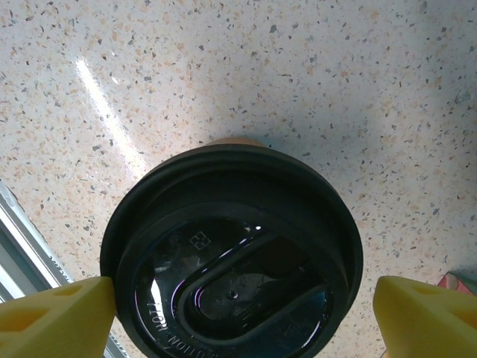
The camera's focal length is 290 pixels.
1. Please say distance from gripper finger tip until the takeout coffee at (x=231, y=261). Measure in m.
0.016 m
